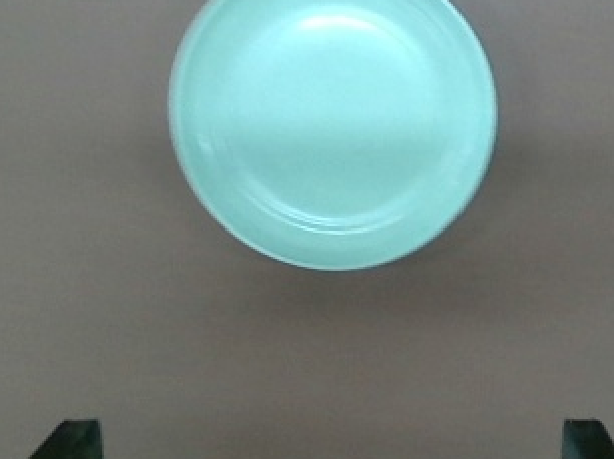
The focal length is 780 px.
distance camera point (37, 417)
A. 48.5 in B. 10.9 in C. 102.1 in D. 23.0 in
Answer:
D.
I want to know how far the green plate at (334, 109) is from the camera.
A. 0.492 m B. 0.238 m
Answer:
A.
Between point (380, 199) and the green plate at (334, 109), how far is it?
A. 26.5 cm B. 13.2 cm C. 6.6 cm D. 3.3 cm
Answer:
C.
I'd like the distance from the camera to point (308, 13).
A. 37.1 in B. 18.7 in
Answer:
B.
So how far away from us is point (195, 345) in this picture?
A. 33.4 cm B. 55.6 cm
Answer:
B.
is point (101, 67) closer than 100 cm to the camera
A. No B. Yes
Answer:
B.
